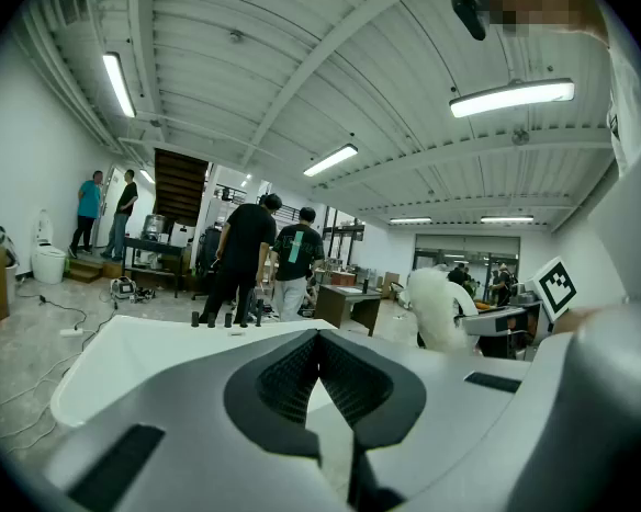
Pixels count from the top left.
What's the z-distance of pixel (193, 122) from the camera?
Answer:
180.1 centimeters or so.
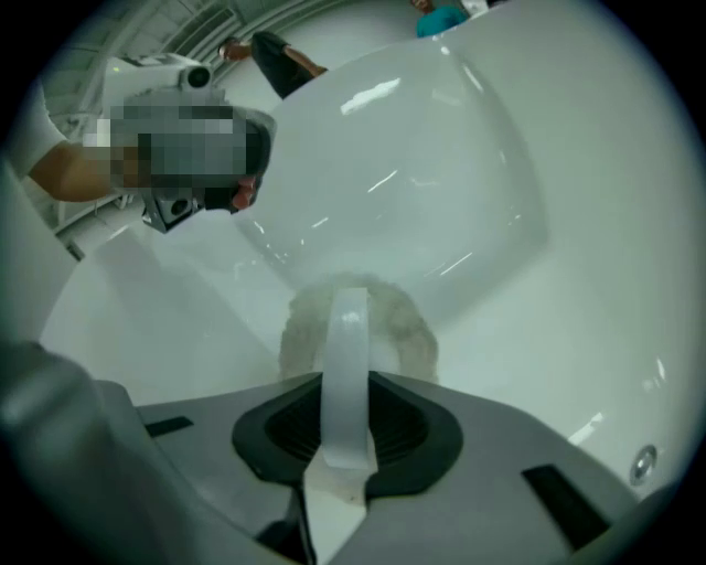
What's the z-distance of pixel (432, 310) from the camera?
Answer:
27.8 centimeters or so.
